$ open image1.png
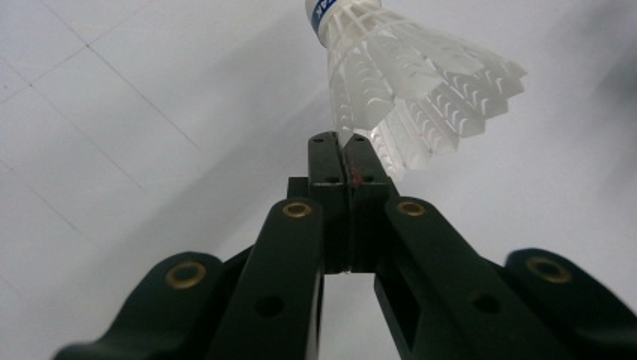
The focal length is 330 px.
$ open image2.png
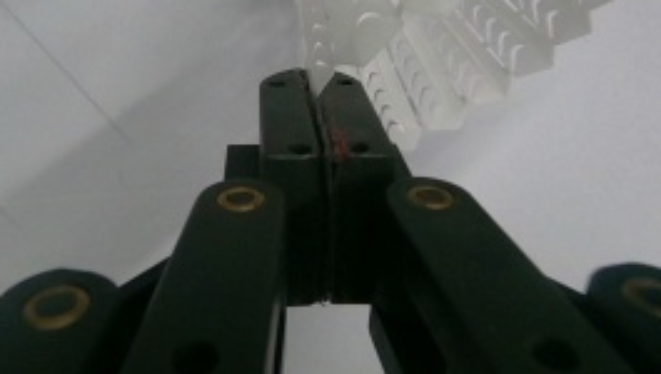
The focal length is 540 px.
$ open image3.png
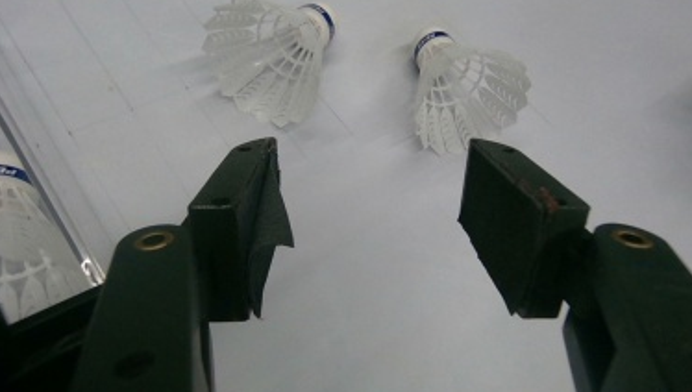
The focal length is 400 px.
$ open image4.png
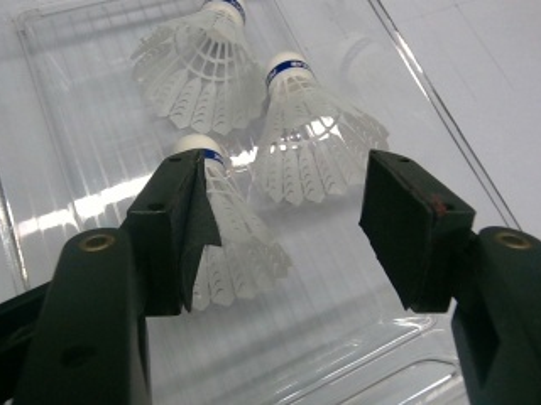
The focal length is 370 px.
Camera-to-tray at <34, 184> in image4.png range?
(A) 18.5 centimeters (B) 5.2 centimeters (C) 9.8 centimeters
(A)
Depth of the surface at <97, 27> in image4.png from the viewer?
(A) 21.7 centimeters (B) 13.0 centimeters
(A)
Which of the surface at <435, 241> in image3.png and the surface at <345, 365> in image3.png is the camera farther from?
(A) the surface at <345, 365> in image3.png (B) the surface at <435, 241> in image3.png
(B)
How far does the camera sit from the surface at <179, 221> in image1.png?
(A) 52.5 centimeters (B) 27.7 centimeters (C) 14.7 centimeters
(C)
